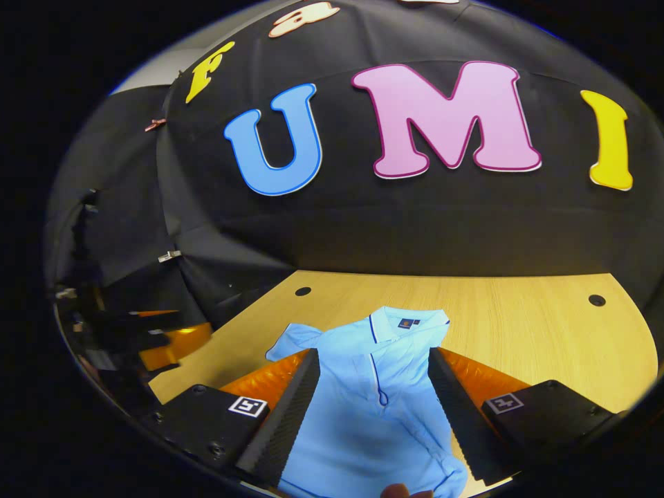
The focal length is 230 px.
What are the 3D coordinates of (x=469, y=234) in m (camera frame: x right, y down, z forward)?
(0.310, -0.041, 0.433)

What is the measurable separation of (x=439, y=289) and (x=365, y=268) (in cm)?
22.9

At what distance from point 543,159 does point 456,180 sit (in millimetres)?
210

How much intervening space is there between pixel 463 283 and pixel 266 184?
0.601 m

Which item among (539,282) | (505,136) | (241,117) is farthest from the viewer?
(241,117)

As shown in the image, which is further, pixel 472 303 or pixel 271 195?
pixel 271 195

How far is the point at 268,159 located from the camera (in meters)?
0.529

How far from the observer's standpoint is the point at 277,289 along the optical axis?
0.721m

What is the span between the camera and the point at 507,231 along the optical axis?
381 millimetres

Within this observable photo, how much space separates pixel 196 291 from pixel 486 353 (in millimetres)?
1015

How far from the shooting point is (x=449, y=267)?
51.4 centimetres

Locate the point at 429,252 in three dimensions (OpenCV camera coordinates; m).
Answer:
(0.242, 0.008, 0.514)

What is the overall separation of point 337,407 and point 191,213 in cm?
84.2

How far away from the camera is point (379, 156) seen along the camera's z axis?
0.425 metres

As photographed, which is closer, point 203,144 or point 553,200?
point 553,200

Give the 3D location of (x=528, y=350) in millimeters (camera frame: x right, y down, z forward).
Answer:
(318, 195, 224)

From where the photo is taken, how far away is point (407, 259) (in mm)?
563

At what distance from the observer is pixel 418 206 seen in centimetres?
45.5

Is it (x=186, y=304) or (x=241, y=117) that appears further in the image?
(x=186, y=304)

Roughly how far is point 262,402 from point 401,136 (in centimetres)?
48.2

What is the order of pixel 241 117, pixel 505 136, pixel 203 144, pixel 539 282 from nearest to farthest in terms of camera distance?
pixel 505 136, pixel 539 282, pixel 241 117, pixel 203 144

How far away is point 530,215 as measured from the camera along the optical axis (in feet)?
1.085

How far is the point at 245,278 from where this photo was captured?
817 millimetres
